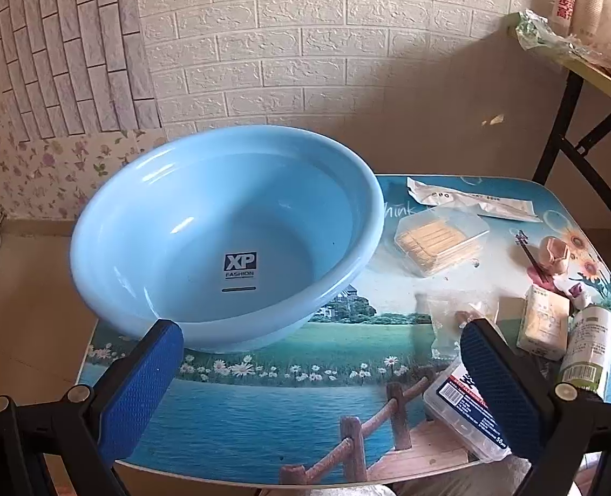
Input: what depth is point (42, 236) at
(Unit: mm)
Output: About 1189 mm from the camera.
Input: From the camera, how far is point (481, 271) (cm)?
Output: About 30.7 cm.
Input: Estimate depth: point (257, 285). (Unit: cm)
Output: Roughly 30.4 cm from the viewpoint.
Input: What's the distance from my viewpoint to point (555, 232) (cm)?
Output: It's roughly 34.3 cm from the lens.
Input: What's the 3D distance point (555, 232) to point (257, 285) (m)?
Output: Roughly 0.374 m in a straight line.
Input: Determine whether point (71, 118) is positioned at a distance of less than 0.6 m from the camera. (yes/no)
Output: no
